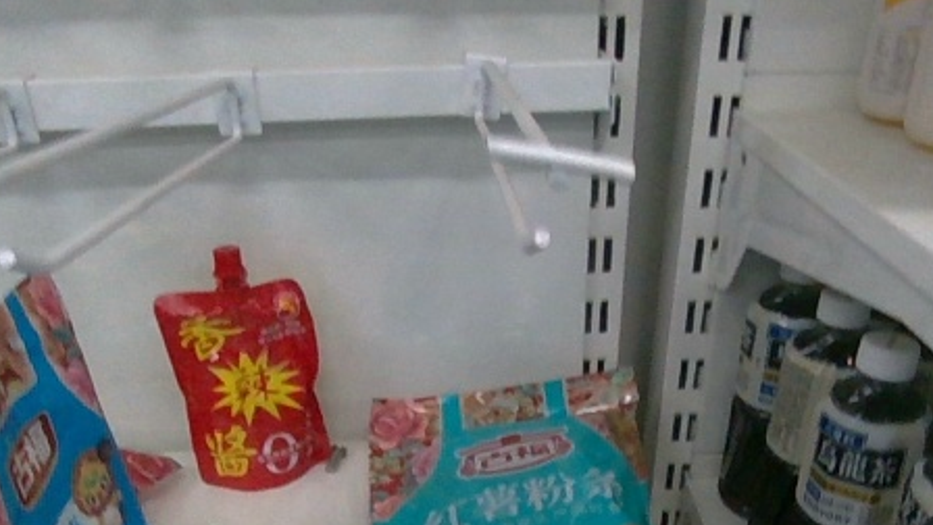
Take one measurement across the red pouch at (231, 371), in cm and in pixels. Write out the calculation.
True size ≈ 9.4 cm
Edge pixels: (179, 386), (318, 347)
Apparent size = √((318 - 179)² + (386 - 347)²) = 144 px
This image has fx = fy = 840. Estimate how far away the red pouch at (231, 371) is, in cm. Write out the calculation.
Distance from the camera = focal length · true size / apparent size = 840 · 9.4 / 144 = 54.8 cm
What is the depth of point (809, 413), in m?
0.51
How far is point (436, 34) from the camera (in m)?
0.51
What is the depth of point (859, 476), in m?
0.46
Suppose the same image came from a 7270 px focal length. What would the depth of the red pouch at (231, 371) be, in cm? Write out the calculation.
Distance from the camera = focal length · true size / apparent size = 7270 · 9.4 / 144 = 474.6 cm
